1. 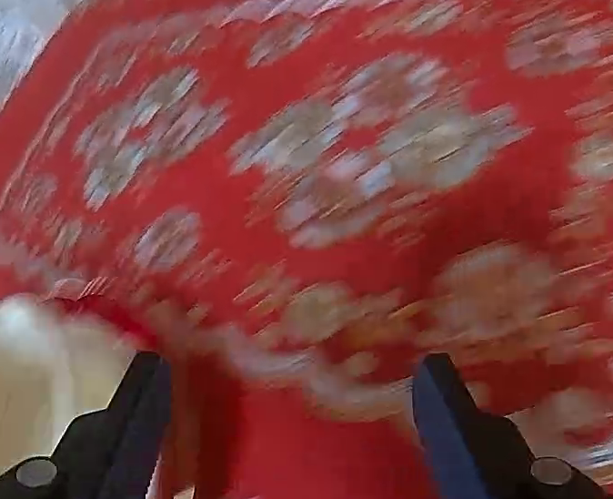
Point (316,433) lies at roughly 9.2 inches from the camera.
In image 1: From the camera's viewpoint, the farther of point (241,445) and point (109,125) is point (109,125).
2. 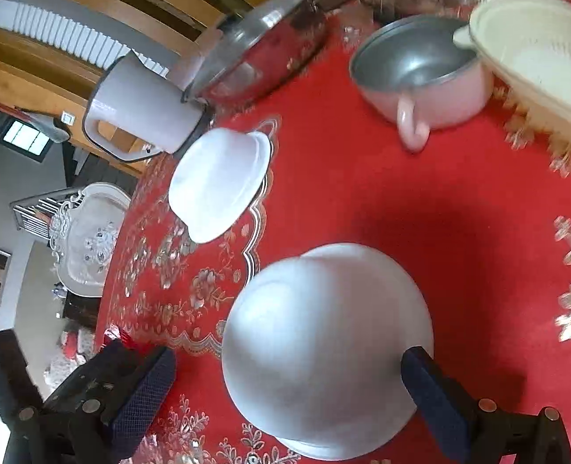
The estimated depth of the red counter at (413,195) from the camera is 5.9 inches.
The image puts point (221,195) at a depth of 10.3 inches.
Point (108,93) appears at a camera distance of 14.7 inches.
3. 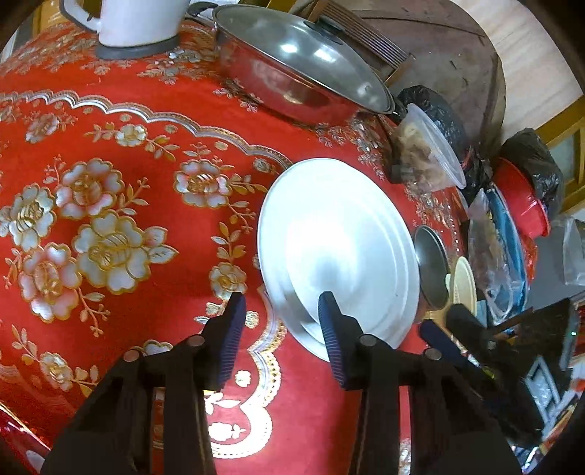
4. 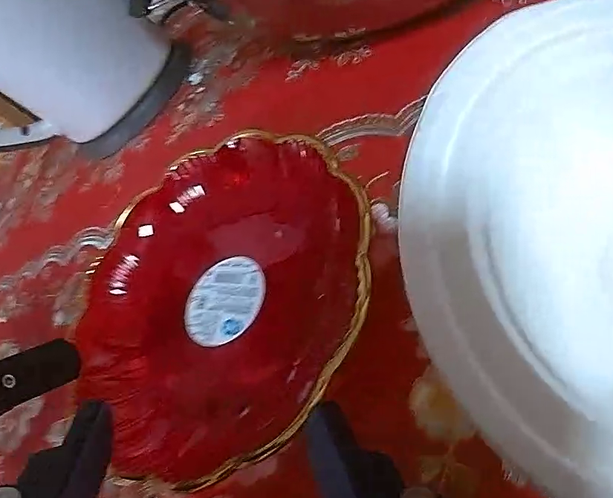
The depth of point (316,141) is 8.9 inches.
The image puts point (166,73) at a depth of 13.5 inches.
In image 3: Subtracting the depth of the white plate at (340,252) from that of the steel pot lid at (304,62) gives 3.0 inches.
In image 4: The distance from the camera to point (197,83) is 13.0 inches.
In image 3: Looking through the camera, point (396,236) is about 7.3 inches away.
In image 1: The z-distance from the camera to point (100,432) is 3.6 inches.
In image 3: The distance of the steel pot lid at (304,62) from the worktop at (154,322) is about 14.6 inches.
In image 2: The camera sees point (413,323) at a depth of 4.3 inches.
